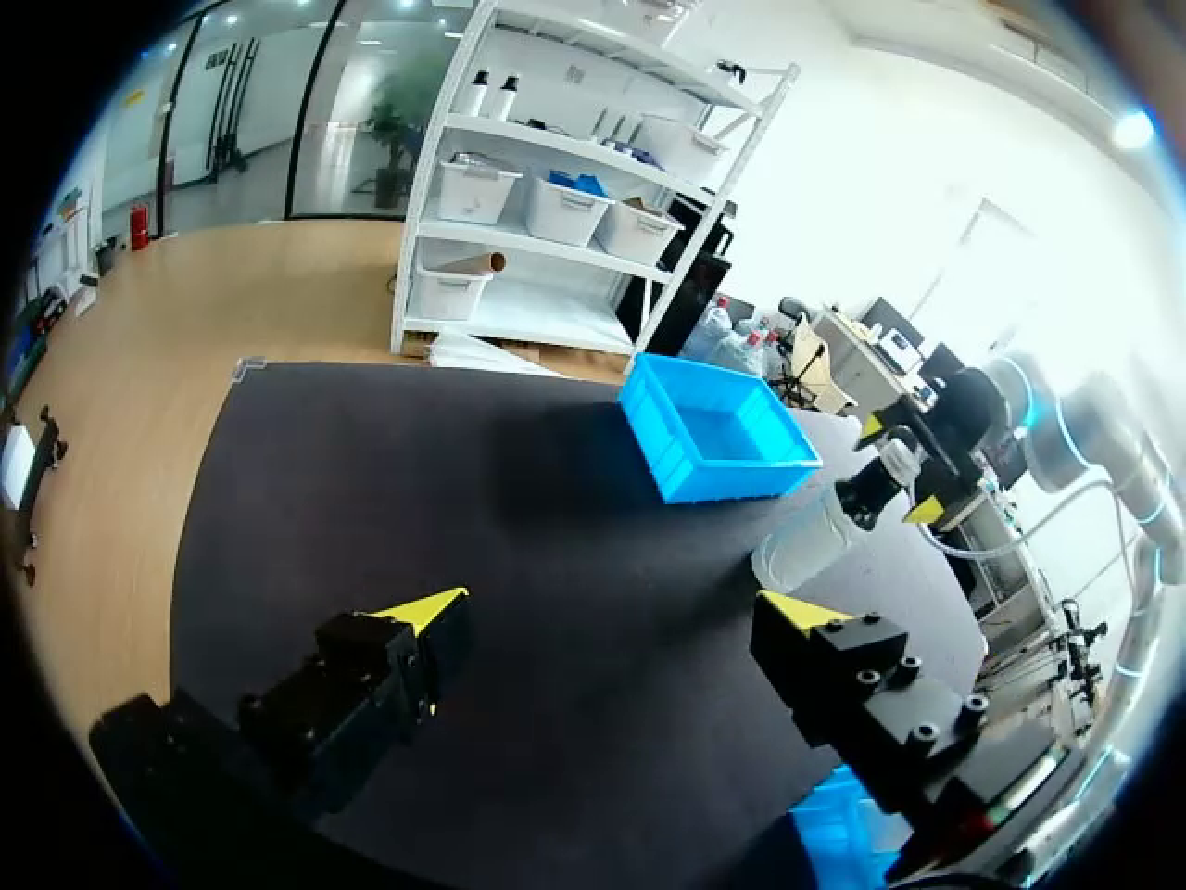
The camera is 28 cm above the tabletop.
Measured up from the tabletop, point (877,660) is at 24 cm.
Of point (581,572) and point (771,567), point (581,572) is lower.
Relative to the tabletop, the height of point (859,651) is 24 cm.
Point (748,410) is 3 cm above the tabletop.
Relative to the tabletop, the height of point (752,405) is 4 cm.
